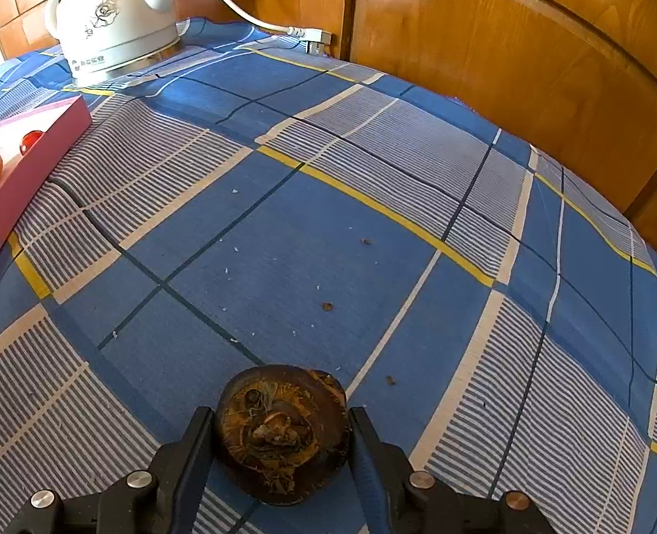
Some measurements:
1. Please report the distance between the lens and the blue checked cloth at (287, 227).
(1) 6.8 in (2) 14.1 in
1
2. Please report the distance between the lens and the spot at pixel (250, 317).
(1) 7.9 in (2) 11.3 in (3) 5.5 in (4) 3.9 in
3
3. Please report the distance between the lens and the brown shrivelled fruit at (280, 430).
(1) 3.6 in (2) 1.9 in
1
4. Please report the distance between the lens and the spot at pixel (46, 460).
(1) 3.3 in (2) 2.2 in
1
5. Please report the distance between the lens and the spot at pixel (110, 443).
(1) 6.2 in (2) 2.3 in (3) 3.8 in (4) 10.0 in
3
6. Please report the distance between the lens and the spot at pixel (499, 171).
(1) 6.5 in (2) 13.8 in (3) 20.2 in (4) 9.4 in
4
